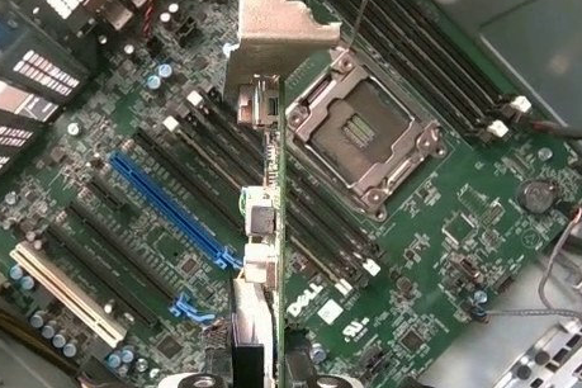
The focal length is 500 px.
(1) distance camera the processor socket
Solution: 311 millimeters
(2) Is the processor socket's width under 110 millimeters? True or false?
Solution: True
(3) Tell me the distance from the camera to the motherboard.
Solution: 317 millimeters
